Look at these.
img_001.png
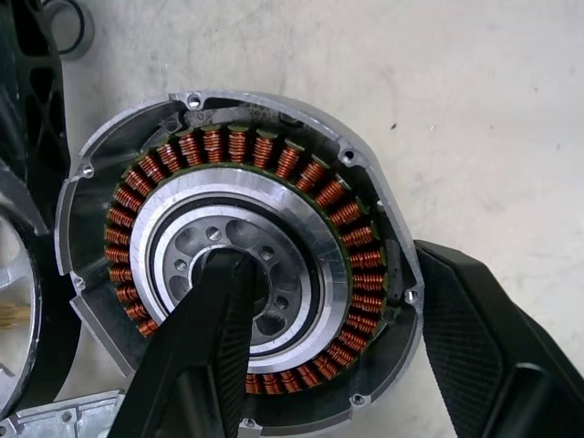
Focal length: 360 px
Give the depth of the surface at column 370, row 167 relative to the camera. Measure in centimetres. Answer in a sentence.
The estimated depth of the surface at column 370, row 167 from the camera is 8.2 cm.

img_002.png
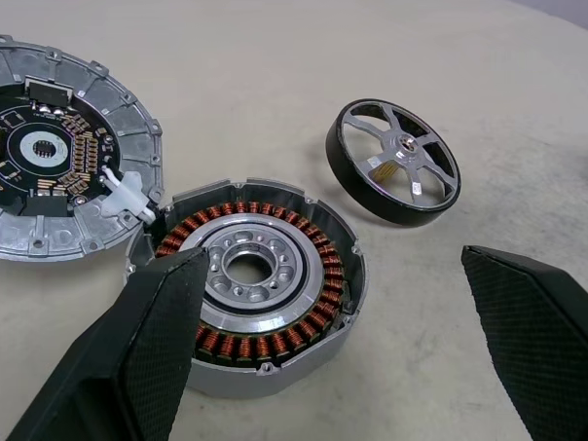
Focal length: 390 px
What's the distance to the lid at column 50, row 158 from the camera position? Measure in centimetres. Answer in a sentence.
The lid at column 50, row 158 is at a depth of 14.8 cm.

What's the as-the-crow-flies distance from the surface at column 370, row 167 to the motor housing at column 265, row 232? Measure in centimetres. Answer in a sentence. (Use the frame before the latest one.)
A string stretched from the surface at column 370, row 167 to the motor housing at column 265, row 232 would measure 3.1 cm.

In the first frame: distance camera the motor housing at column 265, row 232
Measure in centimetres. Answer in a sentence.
The distance from the camera to the motor housing at column 265, row 232 comes out to 9.4 cm.

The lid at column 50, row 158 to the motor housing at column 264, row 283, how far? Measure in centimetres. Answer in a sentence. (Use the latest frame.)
The distance of the lid at column 50, row 158 from the motor housing at column 264, row 283 is about 9.6 cm.

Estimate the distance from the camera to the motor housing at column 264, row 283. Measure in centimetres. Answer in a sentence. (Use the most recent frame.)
The scene depth at the motor housing at column 264, row 283 is 14.9 cm.

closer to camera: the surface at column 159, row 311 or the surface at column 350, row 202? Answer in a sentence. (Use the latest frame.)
The nearer to the camera, of the surface at column 159, row 311 and the surface at column 350, row 202, is the surface at column 159, row 311.

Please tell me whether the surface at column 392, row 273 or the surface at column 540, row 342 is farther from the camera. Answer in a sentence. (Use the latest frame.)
Between the surface at column 392, row 273 and the surface at column 540, row 342, the greater distance from the camera belongs to the surface at column 392, row 273.

